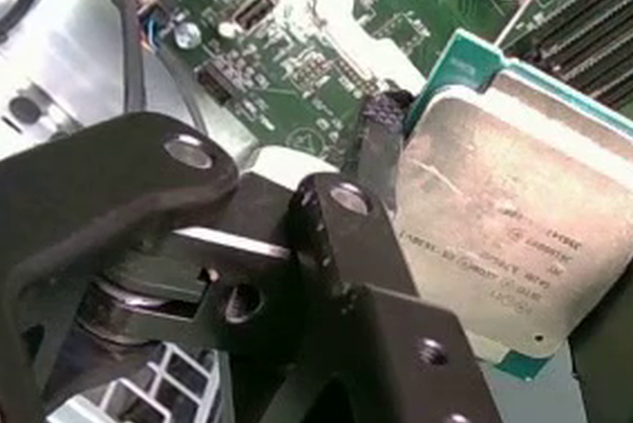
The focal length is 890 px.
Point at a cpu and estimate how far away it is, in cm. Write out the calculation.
Pixel: (533, 209)
Edges: (401, 153), (620, 274)
Size in pixels = sqrt((620 - 401)**2 + (274 - 153)**2) = 250 px
True size ~ 4.2 cm
Distance from the camera = focal length * true size / size in pixels = 890 * 4.2 / 250 = 15.0 cm
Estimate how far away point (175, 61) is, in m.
0.28
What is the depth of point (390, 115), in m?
0.14
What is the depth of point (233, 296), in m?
0.12
